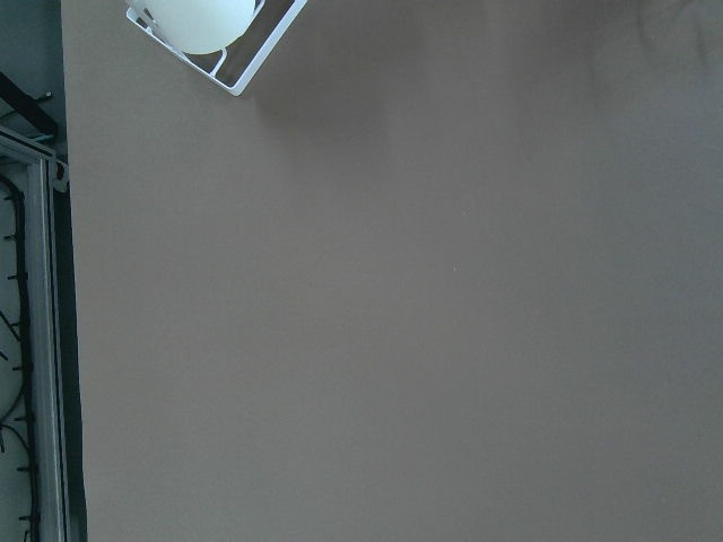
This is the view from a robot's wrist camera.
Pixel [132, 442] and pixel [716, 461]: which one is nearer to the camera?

Pixel [716, 461] is the nearer one.

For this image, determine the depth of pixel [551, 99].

About 44.0 centimeters.

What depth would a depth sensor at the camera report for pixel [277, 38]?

It's about 47.4 centimeters away.

